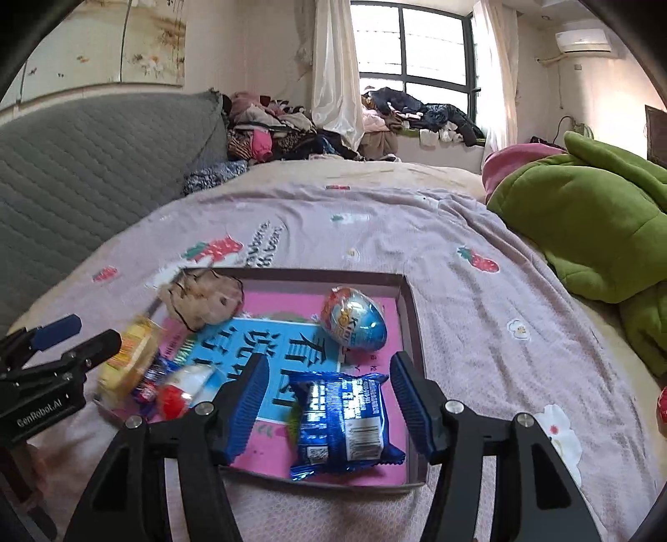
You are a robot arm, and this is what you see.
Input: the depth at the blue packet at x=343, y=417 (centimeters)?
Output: 14.1 cm from the camera.
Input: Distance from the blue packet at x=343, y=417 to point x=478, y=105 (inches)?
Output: My estimate is 142.5 in.
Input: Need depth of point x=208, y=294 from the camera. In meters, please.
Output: Around 0.265 m.
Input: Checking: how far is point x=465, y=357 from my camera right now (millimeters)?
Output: 226 mm or so.
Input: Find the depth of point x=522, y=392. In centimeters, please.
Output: Point x=522, y=392 sits about 18.0 cm away.
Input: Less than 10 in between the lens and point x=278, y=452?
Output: Yes
